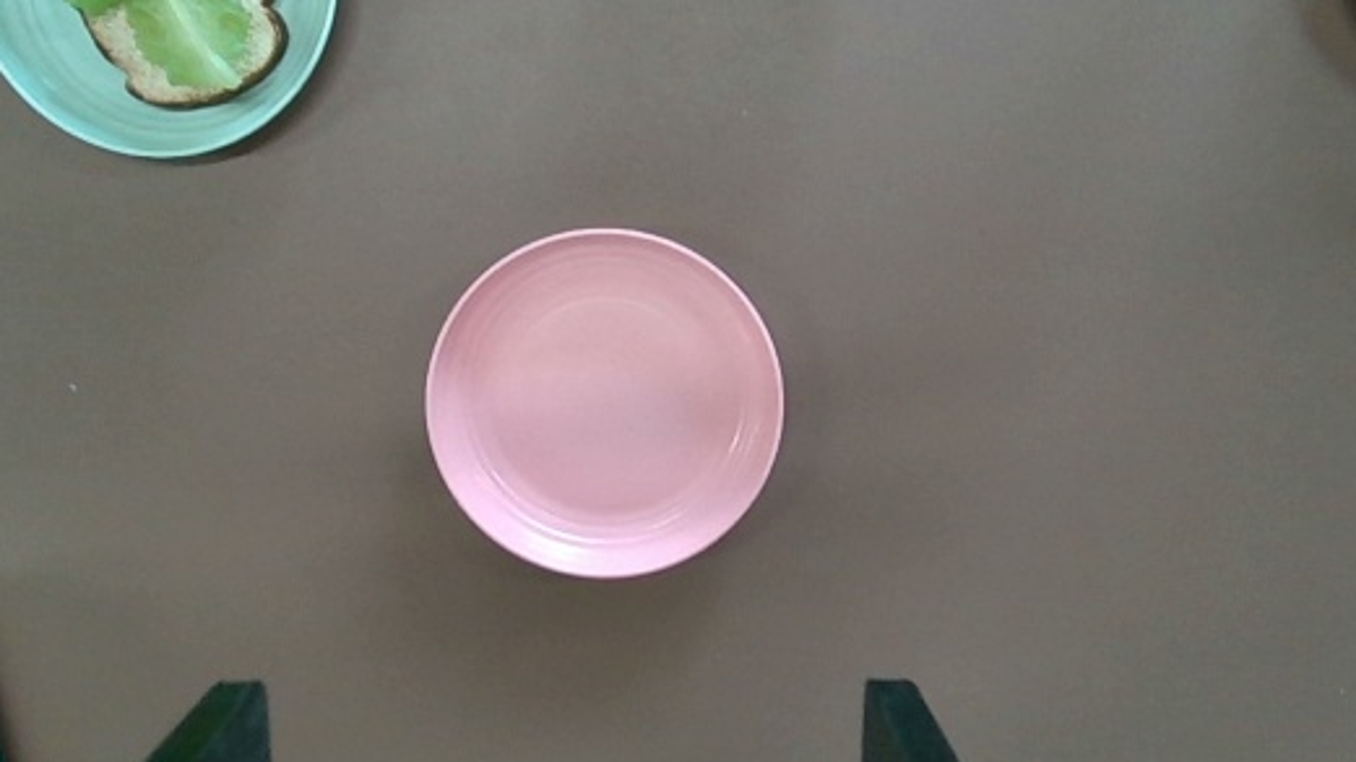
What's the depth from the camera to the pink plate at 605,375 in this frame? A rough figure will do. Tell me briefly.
Approximately 58 centimeters.

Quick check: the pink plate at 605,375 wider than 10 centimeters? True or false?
True.

